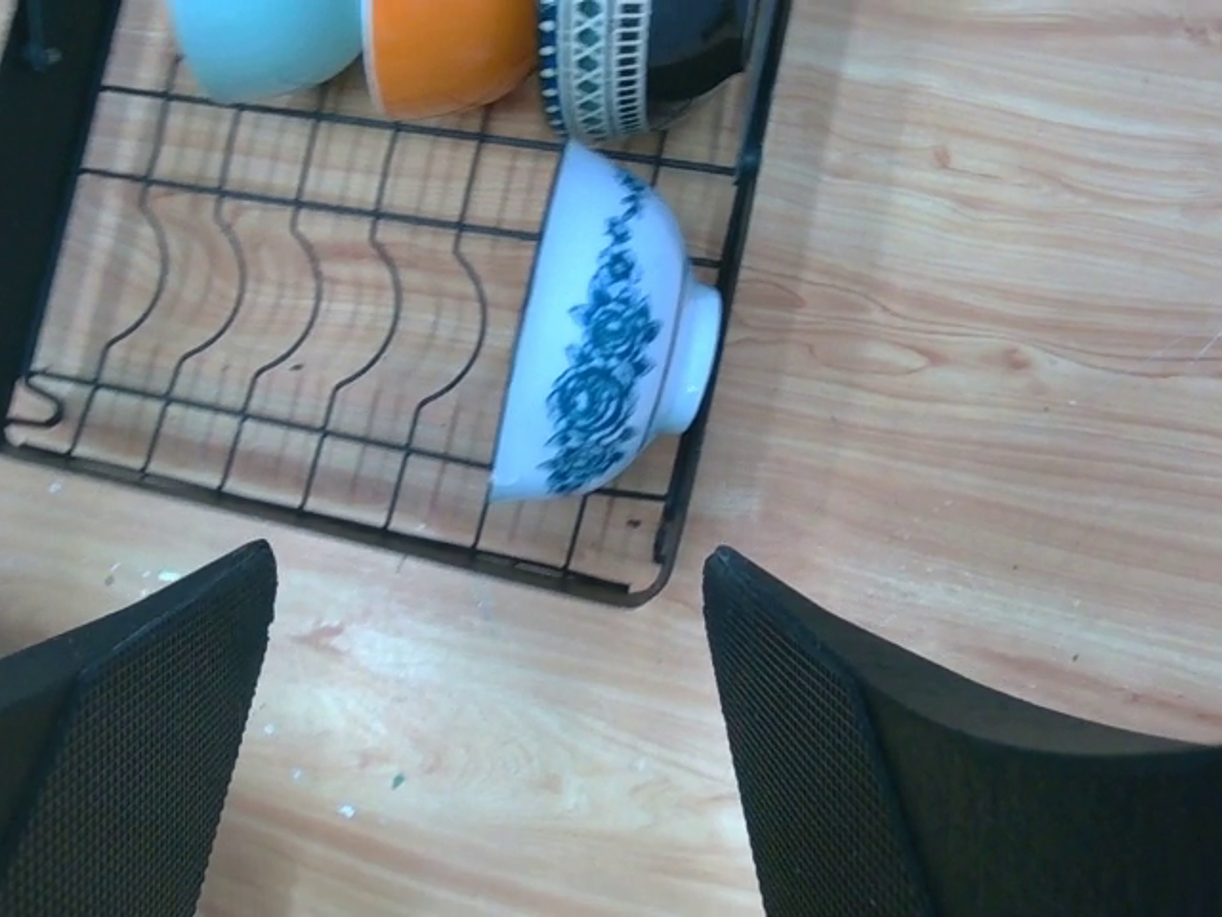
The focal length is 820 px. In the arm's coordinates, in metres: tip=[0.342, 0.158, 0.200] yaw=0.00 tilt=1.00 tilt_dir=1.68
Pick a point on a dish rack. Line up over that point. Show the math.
Dish rack: pixel (231, 281)
Where the gripper would land: (584, 559)
Offset right in the picture ≈ -0.155 m
Offset up in the picture ≈ 0.121 m
Picture right, in the arm's axes = (cos(yaw), sin(yaw)) = (cos(0.00), sin(0.00)) = (1.000, 0.000)
Picture up, in the arm's axes = (-sin(yaw), cos(yaw)) = (0.000, 1.000)
Move = offset right * picture right + offset up * picture up = -0.155 * (1.000, 0.000) + 0.121 * (0.000, 1.000) = (-0.155, 0.121) m
Target = tip + move = (0.342, 0.158) + (-0.155, 0.121) = (0.187, 0.279) m
Length of the move = sqrt((-0.155)^2 + 0.121^2) = 0.197 m
Lined up to begin with (within 0.02 m)? 0.197 >= 0.02, so no
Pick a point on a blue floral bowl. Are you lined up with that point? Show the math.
Blue floral bowl: pixel (619, 316)
Where the gripper would land: (584, 559)
Offset right in the picture ≈ 0.021 m
Offset up in the picture ≈ 0.064 m
Picture right, in the arm's axes = (cos(yaw), sin(yaw)) = (cos(0.00), sin(0.00)) = (1.000, 0.000)
Picture up, in the arm's axes = (-sin(yaw), cos(yaw)) = (0.000, 1.000)
Move = offset right * picture right + offset up * picture up = 0.021 * (1.000, 0.000) + 0.064 * (0.000, 1.000) = (0.021, 0.064) m
Target = tip + move = (0.342, 0.158) + (0.021, 0.064) = (0.363, 0.222) m
Length of the move = sqrt(0.021^2 + 0.064^2) = 0.067 m
Lined up (within 0.02 m)? 0.067 >= 0.02, so no
